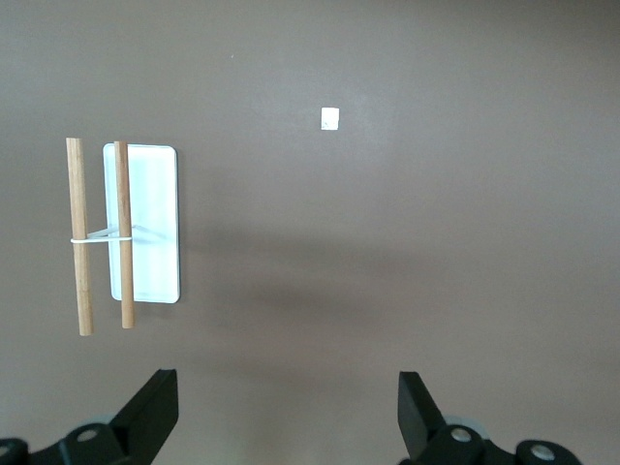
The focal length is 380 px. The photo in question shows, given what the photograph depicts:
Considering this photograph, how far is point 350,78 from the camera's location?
525mm

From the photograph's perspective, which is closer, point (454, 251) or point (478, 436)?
point (478, 436)

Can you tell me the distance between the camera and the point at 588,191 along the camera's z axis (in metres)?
0.54

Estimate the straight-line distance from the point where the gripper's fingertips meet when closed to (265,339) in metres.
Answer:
0.45

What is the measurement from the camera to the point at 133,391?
24.64 inches

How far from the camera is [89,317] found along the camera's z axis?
462mm

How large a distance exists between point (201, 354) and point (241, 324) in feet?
0.29

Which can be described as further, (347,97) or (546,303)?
(546,303)

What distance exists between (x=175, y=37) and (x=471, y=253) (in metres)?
0.53

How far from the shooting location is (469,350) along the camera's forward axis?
0.59m

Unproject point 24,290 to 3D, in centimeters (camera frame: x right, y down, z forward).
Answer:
(-46.3, 8.6, 59.7)

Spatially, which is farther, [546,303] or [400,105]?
[546,303]

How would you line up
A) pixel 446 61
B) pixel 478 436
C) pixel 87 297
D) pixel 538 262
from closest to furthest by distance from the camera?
1. pixel 478 436
2. pixel 87 297
3. pixel 446 61
4. pixel 538 262

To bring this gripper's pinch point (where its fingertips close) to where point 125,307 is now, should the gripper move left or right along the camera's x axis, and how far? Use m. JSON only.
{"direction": "left", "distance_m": 0.232}

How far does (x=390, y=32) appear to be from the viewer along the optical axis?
0.51 meters

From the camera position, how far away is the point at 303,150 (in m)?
0.55

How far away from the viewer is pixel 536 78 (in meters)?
0.52

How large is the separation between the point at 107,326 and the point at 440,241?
546 mm

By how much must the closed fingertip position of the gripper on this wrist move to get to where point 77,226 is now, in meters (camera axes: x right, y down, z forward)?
(-0.267, -0.075, 0.273)

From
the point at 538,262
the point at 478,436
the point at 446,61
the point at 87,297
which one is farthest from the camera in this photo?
the point at 538,262

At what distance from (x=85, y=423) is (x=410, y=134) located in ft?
2.35

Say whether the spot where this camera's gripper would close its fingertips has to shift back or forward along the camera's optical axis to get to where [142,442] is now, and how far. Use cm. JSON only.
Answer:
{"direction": "back", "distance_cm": 4.4}

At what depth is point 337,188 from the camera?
1.818 feet

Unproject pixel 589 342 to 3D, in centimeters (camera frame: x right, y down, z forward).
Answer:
(43.6, 16.7, 58.7)

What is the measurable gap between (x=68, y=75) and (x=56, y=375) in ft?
1.58

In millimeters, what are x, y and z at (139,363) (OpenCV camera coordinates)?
(-286, 210, 616)

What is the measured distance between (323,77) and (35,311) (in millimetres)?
585
